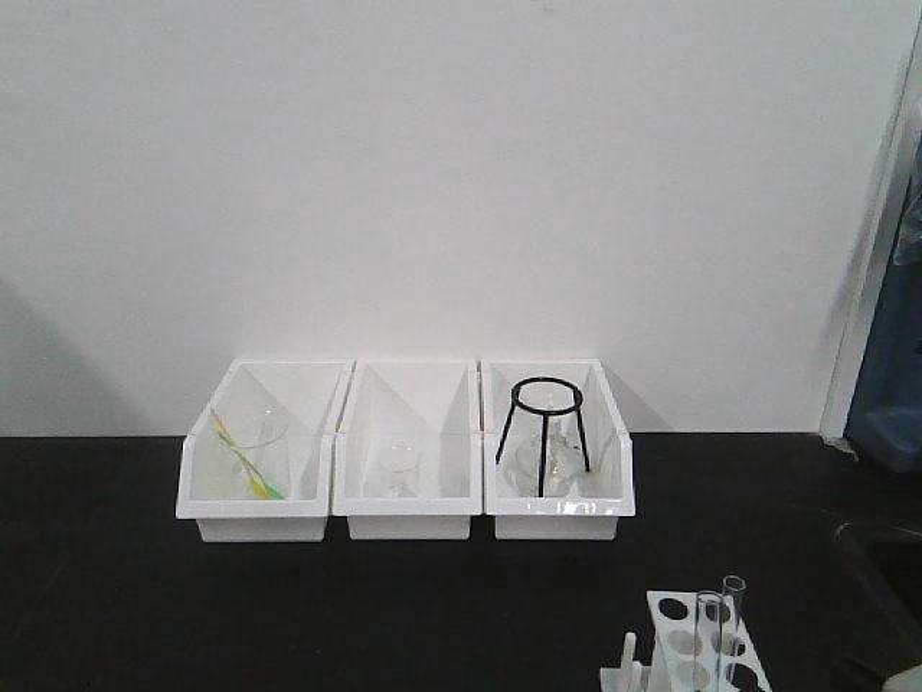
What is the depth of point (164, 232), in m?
0.85
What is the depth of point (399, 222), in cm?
84.1
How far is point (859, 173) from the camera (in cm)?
82.4
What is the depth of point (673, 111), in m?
0.80
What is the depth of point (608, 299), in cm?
88.1
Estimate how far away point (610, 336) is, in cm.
90.0
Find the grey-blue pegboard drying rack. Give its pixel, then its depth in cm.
(883, 428), 88.5 cm
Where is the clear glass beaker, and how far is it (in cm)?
(260, 431), 92.5 cm
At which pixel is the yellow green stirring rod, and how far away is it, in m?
(257, 483), 0.837 m
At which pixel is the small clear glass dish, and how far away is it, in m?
(396, 466), 0.874 m
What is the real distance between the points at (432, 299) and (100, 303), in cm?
41.6
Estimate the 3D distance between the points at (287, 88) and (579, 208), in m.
0.36
